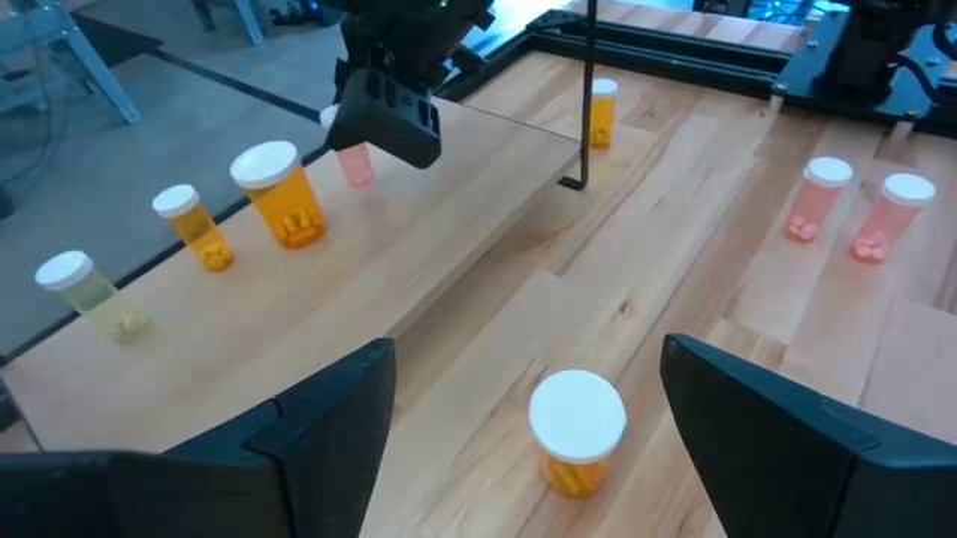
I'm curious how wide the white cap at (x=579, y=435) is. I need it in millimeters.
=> My estimate is 44 mm.
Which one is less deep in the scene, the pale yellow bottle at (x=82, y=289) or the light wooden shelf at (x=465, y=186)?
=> The pale yellow bottle is the nearer one.
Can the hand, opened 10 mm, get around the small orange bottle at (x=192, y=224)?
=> no
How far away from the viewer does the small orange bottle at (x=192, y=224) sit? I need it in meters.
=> I'd say 0.32 m.
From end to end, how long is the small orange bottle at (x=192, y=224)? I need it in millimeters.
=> Estimated 66 mm.
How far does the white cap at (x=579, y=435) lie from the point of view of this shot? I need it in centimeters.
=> Its depth is about 22 cm.
